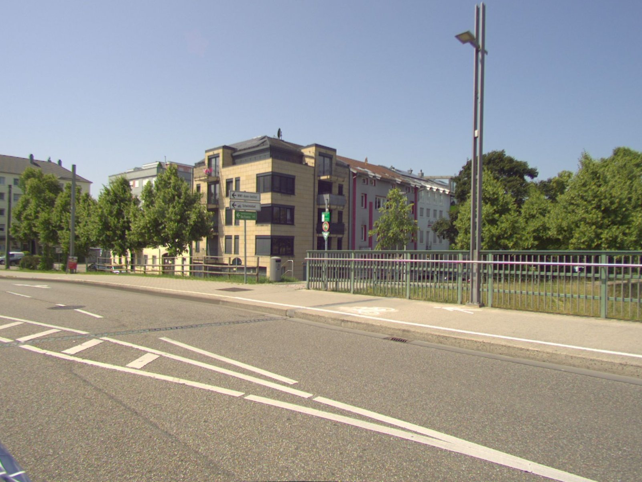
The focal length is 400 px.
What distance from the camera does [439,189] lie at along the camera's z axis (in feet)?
185

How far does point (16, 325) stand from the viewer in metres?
7.50

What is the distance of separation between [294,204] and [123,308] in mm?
26641

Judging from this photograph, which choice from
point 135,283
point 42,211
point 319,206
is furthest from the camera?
point 42,211

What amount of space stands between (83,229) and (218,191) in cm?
1283

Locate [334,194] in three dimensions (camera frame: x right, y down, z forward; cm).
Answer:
(135, -455, 4032)

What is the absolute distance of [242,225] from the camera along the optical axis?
121 ft

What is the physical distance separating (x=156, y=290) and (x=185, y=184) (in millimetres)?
12264

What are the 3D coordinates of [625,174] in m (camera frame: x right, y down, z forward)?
(22.46, -4.81, 30.72)

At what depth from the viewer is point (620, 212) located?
974 inches

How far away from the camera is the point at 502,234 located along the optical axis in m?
29.0

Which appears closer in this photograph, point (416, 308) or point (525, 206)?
point (416, 308)

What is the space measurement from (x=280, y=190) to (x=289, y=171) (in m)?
2.06

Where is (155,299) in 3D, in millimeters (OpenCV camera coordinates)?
(-5356, 1850, 12718)

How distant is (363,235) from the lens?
145 feet

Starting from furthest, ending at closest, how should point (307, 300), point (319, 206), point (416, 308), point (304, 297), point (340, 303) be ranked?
point (319, 206), point (304, 297), point (307, 300), point (340, 303), point (416, 308)

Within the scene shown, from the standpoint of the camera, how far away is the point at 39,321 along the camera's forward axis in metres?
8.03

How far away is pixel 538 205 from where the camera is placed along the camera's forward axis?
3490 centimetres

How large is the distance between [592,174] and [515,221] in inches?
210

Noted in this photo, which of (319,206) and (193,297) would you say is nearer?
(193,297)

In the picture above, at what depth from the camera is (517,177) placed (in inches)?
1579

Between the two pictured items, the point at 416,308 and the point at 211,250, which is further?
the point at 211,250

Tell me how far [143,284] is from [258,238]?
17998 mm
